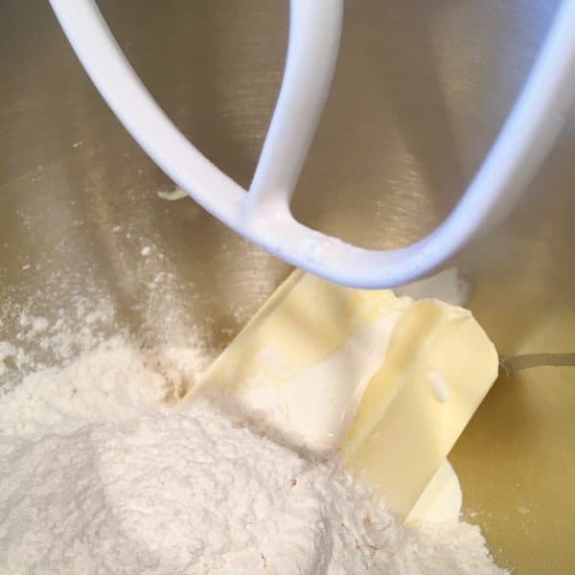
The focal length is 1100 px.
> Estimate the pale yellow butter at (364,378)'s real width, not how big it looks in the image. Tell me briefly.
roughly 68mm
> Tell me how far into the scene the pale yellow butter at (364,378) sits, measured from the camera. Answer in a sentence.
It's about 307mm away.
